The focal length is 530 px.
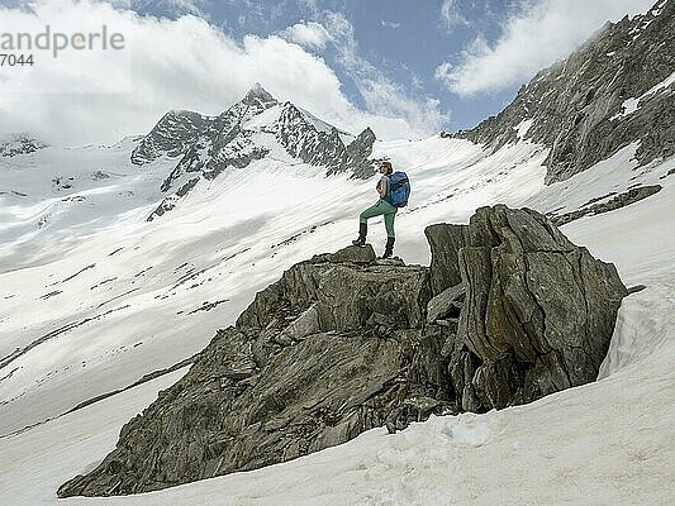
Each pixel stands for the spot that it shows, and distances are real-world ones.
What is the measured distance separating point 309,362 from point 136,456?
4.85 meters

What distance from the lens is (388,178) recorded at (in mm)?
12937

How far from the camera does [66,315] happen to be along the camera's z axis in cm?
7176

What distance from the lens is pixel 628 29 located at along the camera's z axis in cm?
5795

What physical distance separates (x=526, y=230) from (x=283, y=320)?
256 inches

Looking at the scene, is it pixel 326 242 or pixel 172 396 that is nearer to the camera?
pixel 172 396

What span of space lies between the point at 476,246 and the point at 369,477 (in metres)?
4.37

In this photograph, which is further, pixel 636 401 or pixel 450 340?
pixel 450 340

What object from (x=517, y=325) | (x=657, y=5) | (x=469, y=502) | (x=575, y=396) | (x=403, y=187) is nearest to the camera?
(x=469, y=502)

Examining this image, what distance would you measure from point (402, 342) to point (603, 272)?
3.51 metres

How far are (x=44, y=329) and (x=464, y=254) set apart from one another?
70.3 meters

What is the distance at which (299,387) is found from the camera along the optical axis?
9787 mm

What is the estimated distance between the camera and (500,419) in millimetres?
6340

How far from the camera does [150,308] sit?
5115cm

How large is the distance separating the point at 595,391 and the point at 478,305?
2.18m

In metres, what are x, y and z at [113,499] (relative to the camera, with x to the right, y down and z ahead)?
(-3.25, 3.57, 7.57)

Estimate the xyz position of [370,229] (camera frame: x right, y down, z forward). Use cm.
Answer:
(361, -258, 5849)

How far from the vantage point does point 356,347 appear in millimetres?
10056

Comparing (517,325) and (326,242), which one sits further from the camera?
(326,242)

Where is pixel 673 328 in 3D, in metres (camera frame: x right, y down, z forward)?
(4.18, 0.94, 6.74)

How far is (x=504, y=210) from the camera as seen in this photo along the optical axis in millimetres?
8544

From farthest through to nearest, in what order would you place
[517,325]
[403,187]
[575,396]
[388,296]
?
[403,187] → [388,296] → [517,325] → [575,396]

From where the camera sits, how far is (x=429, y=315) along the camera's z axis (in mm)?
9559
